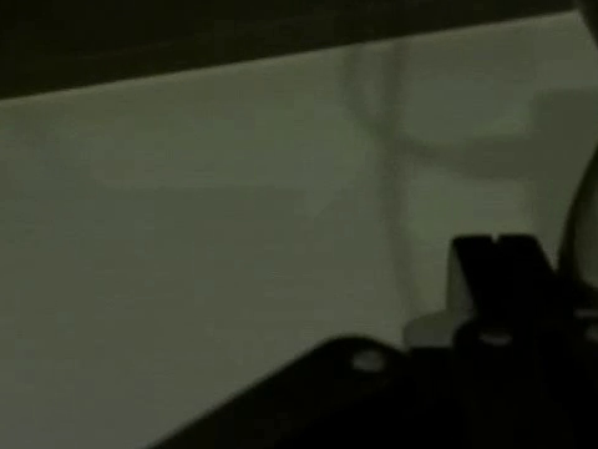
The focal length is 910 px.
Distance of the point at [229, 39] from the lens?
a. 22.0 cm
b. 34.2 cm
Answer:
b. 34.2 cm
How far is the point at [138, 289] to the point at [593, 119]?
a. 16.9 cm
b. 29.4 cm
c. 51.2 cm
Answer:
a. 16.9 cm
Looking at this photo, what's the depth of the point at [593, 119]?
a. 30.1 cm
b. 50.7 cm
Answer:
a. 30.1 cm
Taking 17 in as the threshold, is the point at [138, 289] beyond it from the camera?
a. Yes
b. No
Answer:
b. No
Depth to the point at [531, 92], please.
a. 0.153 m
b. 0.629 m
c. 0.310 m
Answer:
c. 0.310 m
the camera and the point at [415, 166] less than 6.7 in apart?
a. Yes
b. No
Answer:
b. No
